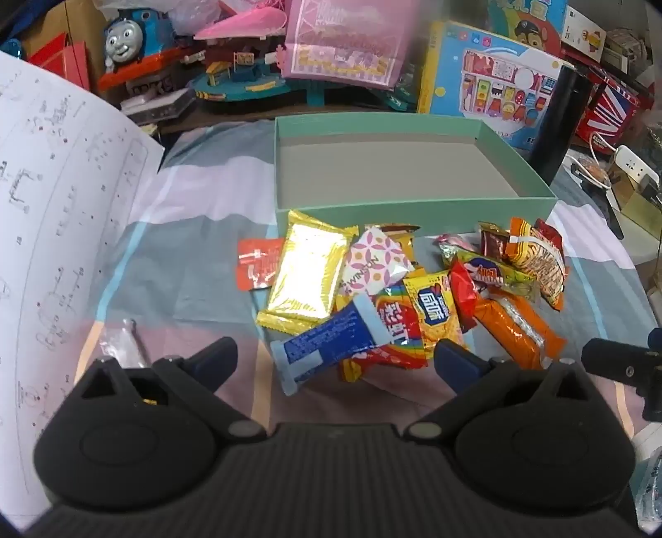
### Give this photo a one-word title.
Snacks

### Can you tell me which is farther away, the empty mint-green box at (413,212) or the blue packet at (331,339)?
the empty mint-green box

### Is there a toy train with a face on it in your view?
Yes, there is.

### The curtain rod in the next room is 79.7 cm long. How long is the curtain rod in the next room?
The curtain rod in the next room is 79.7 cm long.

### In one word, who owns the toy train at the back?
Unknown

